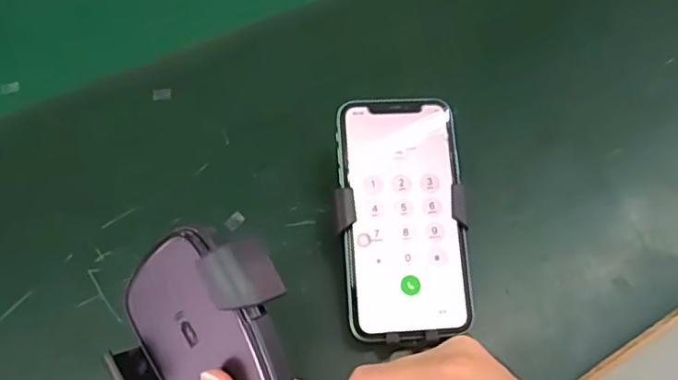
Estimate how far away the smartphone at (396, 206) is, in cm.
34.8
